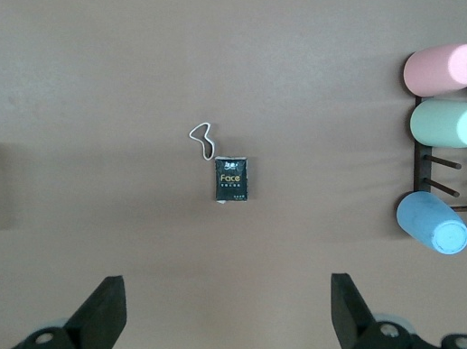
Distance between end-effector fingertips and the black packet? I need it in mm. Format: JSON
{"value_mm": 419}
